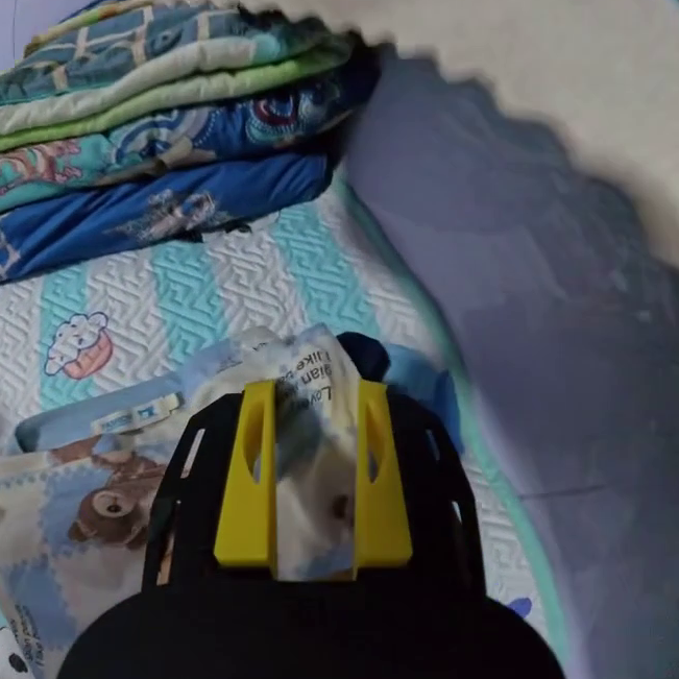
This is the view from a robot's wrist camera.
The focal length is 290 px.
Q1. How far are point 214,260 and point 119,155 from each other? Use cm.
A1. 14.4cm

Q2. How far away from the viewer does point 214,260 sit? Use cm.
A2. 28.7cm

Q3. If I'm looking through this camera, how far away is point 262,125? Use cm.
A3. 24.5cm

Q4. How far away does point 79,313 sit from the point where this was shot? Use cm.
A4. 22.3cm

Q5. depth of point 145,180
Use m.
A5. 0.234m

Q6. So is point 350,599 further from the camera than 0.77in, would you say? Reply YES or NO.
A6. YES

